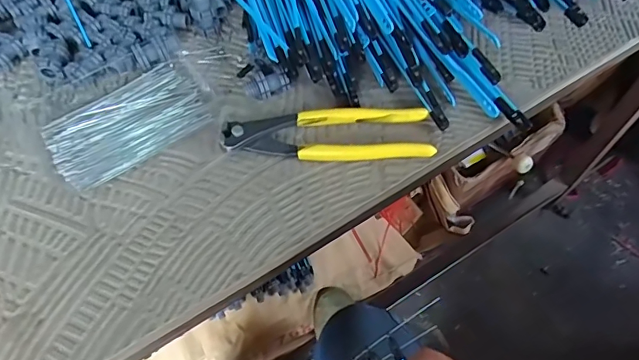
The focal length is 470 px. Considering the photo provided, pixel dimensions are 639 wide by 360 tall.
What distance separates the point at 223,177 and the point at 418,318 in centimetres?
76.1

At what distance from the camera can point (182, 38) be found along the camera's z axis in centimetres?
44.3

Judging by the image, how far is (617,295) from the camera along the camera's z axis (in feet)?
3.465

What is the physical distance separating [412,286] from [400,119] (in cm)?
75.5

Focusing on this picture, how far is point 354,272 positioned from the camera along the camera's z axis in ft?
3.071

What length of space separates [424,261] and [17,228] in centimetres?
87.4

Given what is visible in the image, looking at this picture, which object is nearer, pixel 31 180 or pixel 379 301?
pixel 31 180

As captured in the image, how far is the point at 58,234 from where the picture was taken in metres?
0.348

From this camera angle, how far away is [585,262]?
42.70 inches

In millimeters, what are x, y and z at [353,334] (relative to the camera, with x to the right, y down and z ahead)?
(37, 170, 519)

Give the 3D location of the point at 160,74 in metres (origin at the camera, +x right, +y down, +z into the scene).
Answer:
(-0.139, -0.093, 0.414)

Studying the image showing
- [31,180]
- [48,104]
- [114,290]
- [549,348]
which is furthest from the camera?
[549,348]

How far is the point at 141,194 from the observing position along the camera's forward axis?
0.363 metres

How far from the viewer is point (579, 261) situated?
3.560 feet

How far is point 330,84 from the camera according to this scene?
40.0 centimetres

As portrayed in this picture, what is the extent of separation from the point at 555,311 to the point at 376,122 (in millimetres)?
876

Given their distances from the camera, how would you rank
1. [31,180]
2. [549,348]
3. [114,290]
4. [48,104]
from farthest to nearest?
[549,348] > [48,104] > [31,180] > [114,290]

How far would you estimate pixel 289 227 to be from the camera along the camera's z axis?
0.347 m

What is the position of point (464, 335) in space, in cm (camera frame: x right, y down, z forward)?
(30.9, 33.1, 100.5)

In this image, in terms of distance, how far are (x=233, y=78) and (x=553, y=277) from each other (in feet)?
3.090

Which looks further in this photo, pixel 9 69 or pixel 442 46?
pixel 9 69

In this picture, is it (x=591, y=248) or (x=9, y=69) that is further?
(x=591, y=248)

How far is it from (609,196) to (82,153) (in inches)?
45.93
